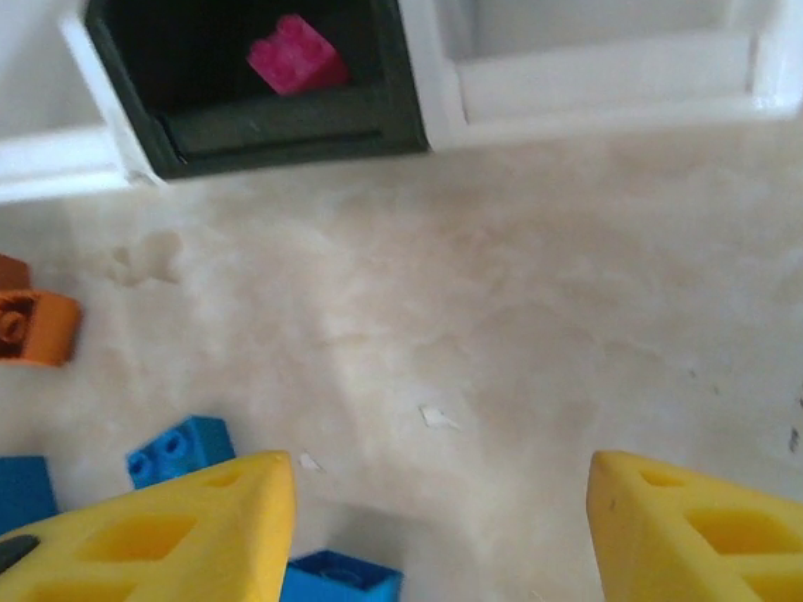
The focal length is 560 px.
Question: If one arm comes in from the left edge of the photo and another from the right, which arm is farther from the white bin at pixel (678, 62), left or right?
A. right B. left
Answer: B.

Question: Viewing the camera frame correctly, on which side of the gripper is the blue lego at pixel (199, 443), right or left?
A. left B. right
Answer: A.

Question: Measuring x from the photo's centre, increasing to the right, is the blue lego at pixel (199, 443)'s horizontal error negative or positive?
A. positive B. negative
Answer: B.

